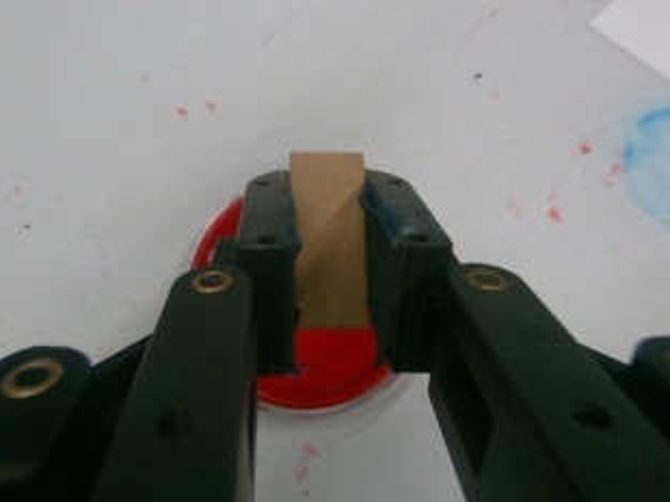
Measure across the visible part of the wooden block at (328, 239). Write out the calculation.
True size ≈ 3.9 cm
Edges: (327, 154), (330, 327)
Size in pixels = √((330 − 327)² + (327 − 154)²) = 173 px
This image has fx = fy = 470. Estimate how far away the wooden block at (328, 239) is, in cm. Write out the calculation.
Distance from the camera = focal length × true size ÷ size in pixels = 470 × 3.9 ÷ 173 = 10.6 cm
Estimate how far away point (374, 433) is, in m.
0.152
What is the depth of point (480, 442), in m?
0.070
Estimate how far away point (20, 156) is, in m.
0.185
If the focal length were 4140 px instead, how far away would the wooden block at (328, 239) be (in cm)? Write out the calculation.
Distance from the camera = focal length × true size ÷ size in pixels = 4140 × 3.9 ÷ 173 = 93.3 cm
